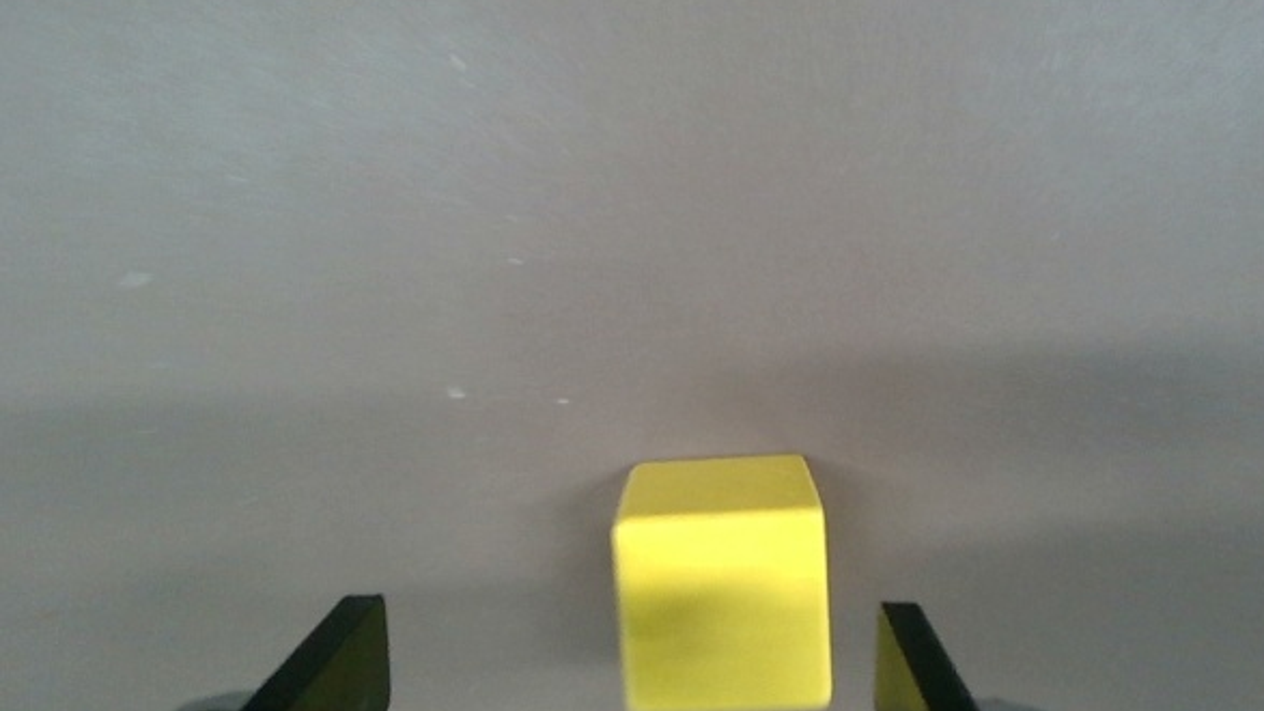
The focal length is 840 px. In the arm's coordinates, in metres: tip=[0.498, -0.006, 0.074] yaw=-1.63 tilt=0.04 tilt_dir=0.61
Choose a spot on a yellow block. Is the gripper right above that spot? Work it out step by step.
Yellow block: pixel (720, 554)
Spot straight below the gripper: (647, 581)
Error right in the image ≈ 0.017 m
Error up in the image ≈ 0.006 m
Image right, in the arm's axes = (cos(yaw), sin(yaw)) = (cos(-1.63), sin(-1.63)) = (-0.059, -0.998)
Image up, in the arm's axes = (-sin(yaw), cos(yaw)) = (0.998, -0.059)
Move = error right × image right + error up × image up = 0.017 × (-0.059, -0.998) + 0.006 × (0.998, -0.059) = (0.005, -0.017) m
Target = tip + move = (0.498, -0.006) + (0.005, -0.017) = (0.503, -0.023) m
Distance to move = √(0.005² + (-0.017)²) = 0.018 m
Lined up (within 0.02 m)? 0.018 < 0.02, so yes
